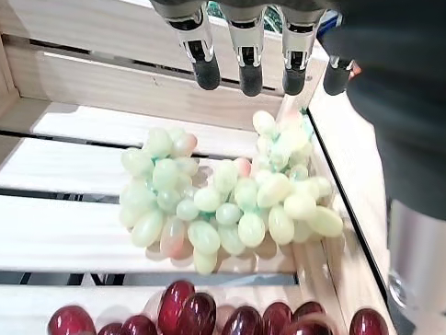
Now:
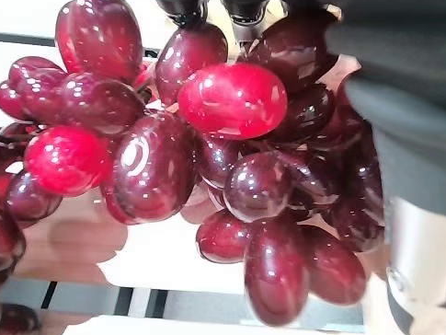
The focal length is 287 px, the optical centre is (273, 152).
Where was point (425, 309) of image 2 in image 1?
on the gripper
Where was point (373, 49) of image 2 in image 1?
on the gripper
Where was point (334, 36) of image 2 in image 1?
on the gripper
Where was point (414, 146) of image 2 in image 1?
on the gripper
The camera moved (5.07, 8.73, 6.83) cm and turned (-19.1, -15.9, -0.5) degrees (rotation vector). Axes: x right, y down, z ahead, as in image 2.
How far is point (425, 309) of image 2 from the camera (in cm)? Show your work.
Match in image 1: it moves with the camera, so can't triangulate
Depth by eye ~ 7.7 cm
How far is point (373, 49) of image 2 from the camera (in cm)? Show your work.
Match in image 1: it moves with the camera, so can't triangulate
Depth by eye ~ 5.4 cm
